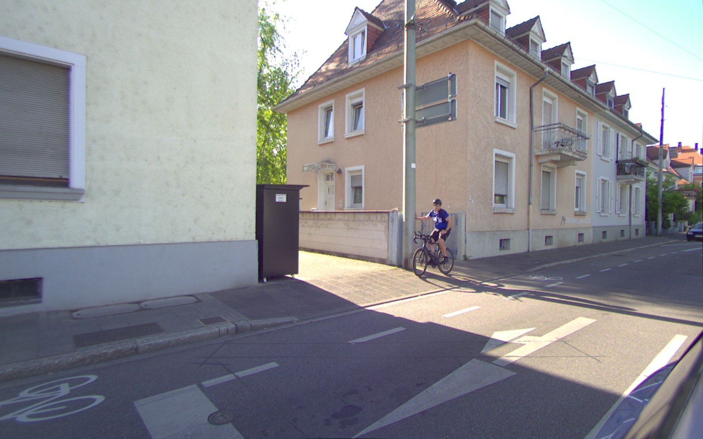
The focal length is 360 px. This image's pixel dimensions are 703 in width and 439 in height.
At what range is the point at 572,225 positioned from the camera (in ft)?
59.6

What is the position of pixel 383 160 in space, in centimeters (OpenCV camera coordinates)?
(154, -217, 1502)

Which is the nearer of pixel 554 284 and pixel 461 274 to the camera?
pixel 554 284

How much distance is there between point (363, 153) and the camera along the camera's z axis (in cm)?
1604

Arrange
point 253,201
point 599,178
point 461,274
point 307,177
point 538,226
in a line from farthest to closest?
point 599,178 > point 307,177 > point 538,226 > point 461,274 > point 253,201

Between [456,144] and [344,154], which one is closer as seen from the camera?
[456,144]

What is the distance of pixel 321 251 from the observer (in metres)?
12.7

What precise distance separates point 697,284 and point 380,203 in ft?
32.1

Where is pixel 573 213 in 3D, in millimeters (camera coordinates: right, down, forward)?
(11354, -70, 18235)

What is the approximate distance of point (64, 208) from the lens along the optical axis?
5.29 meters

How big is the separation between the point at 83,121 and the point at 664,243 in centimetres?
2751

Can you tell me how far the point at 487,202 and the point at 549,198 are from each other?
231 inches

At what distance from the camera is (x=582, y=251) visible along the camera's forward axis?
14752 millimetres

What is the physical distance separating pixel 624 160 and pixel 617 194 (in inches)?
93.5

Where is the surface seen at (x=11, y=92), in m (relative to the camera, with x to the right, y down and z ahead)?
(-4.62, -1.63, 5.02)

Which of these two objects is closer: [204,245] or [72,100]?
[72,100]

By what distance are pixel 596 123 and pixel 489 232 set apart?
42.0 ft

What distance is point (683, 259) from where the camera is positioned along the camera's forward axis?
13692 mm

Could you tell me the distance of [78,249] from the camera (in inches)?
211

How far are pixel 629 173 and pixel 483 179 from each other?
16688 mm

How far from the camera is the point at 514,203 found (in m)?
14.3

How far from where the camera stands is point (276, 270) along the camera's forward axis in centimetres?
753

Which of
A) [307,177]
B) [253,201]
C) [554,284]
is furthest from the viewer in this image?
[307,177]
